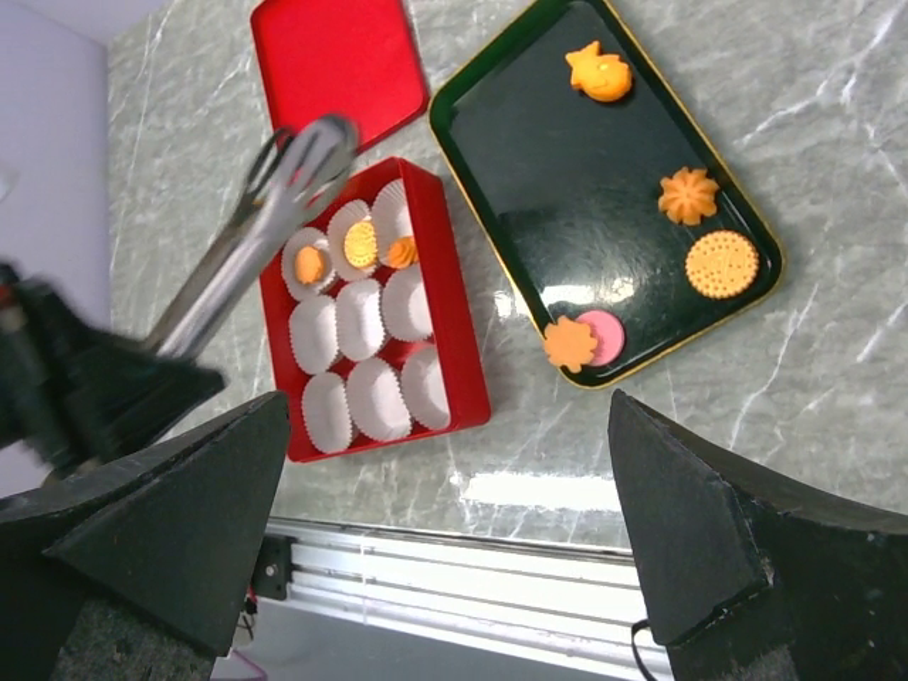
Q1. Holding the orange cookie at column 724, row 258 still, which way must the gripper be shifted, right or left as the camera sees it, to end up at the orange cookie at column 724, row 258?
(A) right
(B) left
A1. (A)

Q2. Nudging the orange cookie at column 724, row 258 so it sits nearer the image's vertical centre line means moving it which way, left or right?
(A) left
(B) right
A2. (A)

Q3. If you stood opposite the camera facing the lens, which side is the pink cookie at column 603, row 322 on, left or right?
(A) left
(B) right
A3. (A)

